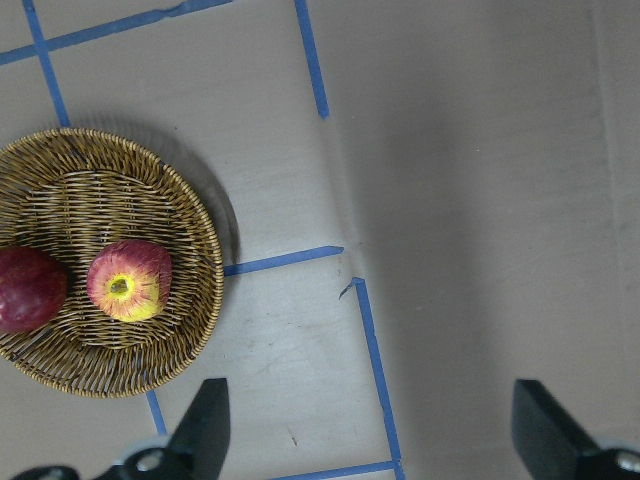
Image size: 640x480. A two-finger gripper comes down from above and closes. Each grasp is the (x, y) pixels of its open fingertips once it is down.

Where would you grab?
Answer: [[105, 236], [166, 318]]

